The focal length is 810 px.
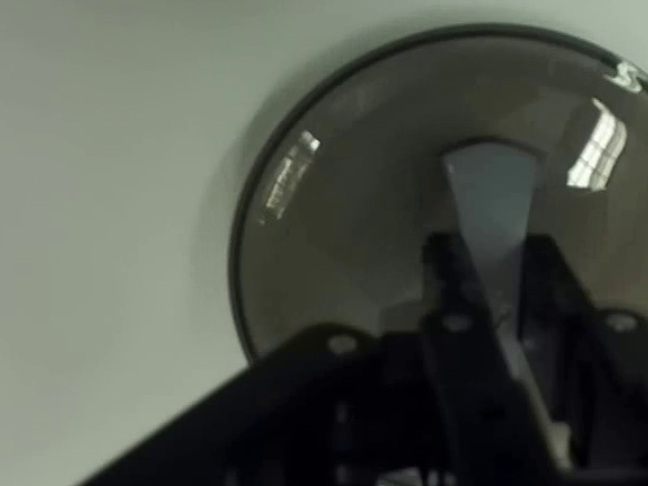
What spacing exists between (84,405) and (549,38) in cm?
14.4

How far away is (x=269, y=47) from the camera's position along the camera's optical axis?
0.579 ft

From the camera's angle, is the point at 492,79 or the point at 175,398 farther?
the point at 175,398

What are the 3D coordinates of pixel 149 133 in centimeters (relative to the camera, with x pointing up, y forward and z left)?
(2.5, 18.4, 4.0)

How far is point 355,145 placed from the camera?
0.595ft

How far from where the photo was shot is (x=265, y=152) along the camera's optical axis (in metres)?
0.185

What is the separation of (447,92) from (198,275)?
0.240 ft

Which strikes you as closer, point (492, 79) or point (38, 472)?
point (492, 79)

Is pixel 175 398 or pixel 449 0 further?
pixel 175 398

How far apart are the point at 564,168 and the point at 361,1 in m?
0.059

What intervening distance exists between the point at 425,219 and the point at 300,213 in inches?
1.13

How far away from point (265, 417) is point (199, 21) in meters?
0.101

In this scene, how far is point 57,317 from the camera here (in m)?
0.202

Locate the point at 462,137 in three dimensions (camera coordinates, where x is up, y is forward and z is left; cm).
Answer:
(2.4, 18.0, -3.1)

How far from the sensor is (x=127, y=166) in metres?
0.187

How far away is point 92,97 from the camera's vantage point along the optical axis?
0.596 feet

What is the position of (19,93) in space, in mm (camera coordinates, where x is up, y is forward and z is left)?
(34, 182, 68)

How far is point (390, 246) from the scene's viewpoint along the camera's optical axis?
7.44 inches

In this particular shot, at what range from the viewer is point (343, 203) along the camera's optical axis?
0.186m

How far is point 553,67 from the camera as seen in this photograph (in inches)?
6.87

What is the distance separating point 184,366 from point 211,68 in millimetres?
75
